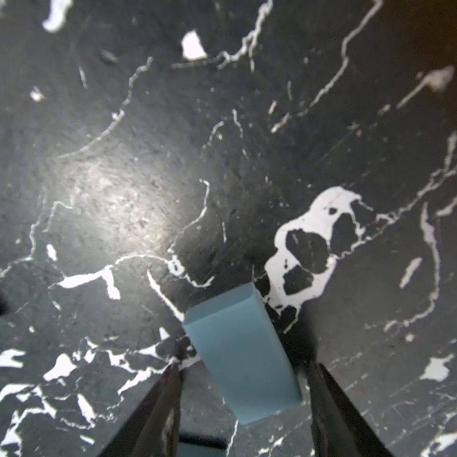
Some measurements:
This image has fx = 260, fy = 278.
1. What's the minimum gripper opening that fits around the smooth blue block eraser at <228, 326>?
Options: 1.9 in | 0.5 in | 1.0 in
1.0 in
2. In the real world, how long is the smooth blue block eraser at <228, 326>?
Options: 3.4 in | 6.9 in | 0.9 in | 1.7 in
1.7 in
